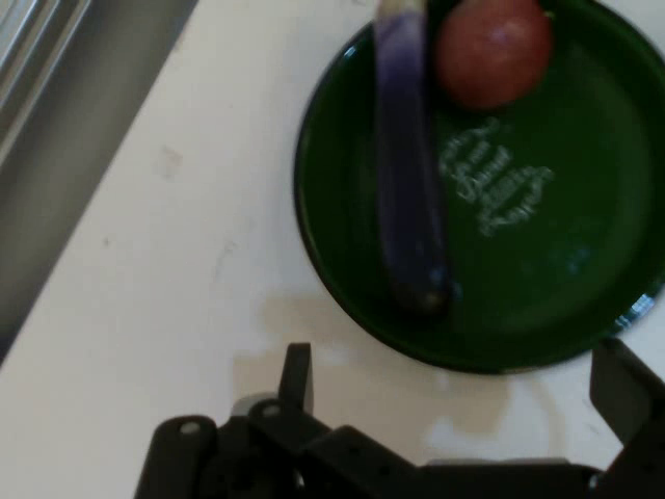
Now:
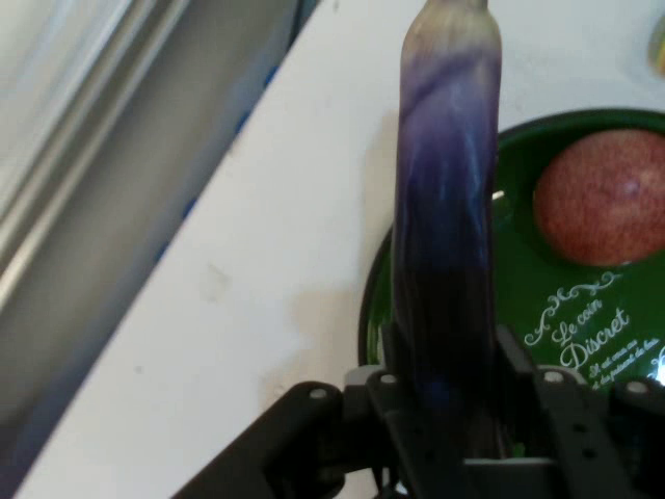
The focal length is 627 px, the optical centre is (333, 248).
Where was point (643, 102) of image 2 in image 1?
out of view
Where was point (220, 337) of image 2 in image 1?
[177, 207]
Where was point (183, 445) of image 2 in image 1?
[151, 302]
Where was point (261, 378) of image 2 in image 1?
[215, 239]
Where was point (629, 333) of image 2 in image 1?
[511, 165]
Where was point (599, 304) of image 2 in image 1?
[485, 143]
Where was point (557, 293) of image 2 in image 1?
[452, 138]
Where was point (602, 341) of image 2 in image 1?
[491, 174]
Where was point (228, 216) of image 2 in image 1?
[176, 103]
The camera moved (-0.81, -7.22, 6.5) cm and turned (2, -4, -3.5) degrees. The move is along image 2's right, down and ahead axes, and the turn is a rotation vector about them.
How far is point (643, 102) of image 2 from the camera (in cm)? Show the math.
Match in image 1: out of view, so can't triangulate
Depth ≈ 32.8 cm
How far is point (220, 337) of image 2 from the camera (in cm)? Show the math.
Match in image 1: (177, 207)
Lens distortion: small
Corrected for the turn = (177, 207) rotated by (-2, 4, 3.5) degrees = (225, 221)
Shift in y = 221 - 337 = -116 px
Pixels from centre = 221 - 248 = -27 px
Depth = (focal length * move down - pixels from centre * move ahead) / shift = (627 * (-7.22) - (-27) * 6.5) / (-116) = (-4526.94 - (-175.5)) / (-116) = -4351.44 / (-116) = 37.5 cm
